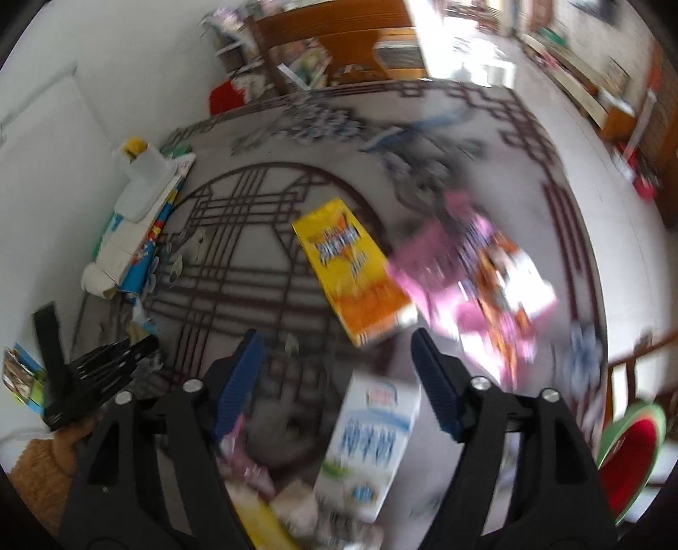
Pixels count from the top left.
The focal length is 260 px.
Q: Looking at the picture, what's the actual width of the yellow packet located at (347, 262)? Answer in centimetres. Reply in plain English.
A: The width across the yellow packet located at (347, 262) works out to 5.7 cm.
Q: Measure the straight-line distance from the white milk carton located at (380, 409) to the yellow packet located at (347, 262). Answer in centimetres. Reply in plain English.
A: distance from the white milk carton located at (380, 409) to the yellow packet located at (347, 262) is roughly 12.1 cm
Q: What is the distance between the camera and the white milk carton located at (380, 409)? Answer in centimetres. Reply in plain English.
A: From where the picture was taken, the white milk carton located at (380, 409) is about 15.8 cm away.
